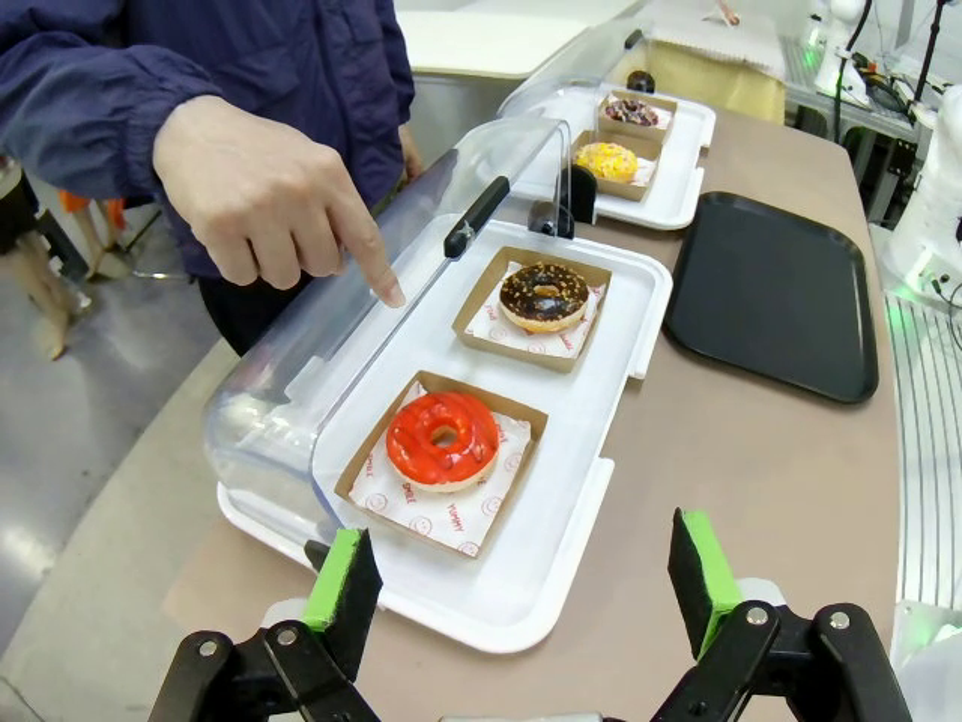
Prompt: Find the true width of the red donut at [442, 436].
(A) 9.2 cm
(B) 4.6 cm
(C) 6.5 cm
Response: A

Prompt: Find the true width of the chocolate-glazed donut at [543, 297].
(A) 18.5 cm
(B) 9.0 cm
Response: B

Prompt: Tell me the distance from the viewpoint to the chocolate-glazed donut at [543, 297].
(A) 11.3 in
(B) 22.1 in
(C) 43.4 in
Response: B

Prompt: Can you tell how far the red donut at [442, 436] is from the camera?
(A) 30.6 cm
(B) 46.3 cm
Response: B

